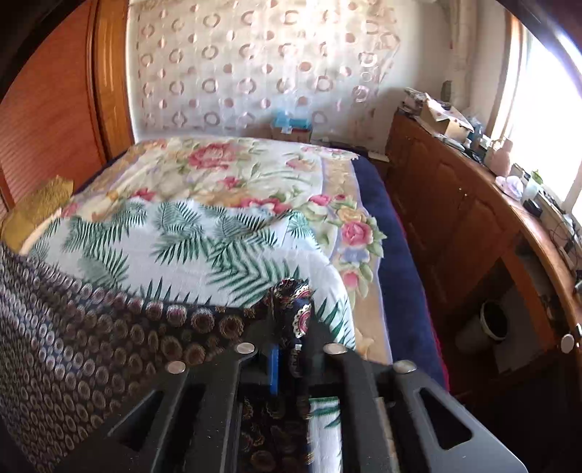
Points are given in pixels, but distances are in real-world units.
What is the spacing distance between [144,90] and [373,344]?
2.423m

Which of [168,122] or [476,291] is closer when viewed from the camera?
[476,291]

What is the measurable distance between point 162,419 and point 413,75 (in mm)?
2202

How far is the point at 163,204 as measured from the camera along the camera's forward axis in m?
0.661

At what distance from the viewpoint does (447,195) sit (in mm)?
1036

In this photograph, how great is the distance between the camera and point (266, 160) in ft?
3.360

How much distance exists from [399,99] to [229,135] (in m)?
1.512

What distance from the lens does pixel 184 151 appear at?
1.047 m

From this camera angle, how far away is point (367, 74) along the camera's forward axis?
1.321m

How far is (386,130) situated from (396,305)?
173.5 centimetres

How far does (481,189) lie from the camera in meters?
0.773

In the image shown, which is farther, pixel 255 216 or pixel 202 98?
pixel 202 98

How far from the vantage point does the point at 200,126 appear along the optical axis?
5.543 feet

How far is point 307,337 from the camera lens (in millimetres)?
88

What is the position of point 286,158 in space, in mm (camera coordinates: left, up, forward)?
(18, 450, 1061)

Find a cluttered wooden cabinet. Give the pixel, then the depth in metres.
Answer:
[473, 204], 0.838 metres

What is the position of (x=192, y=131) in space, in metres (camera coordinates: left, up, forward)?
(0.878, 1.060, 1.722)

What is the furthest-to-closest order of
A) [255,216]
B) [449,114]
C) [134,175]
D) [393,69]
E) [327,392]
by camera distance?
[393,69]
[449,114]
[134,175]
[255,216]
[327,392]
